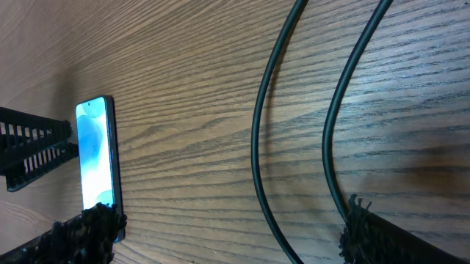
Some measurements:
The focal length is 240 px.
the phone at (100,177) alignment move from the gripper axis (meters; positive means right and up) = (-0.147, -0.084)
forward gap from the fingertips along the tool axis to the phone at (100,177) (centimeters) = 14.4
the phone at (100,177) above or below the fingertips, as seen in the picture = above
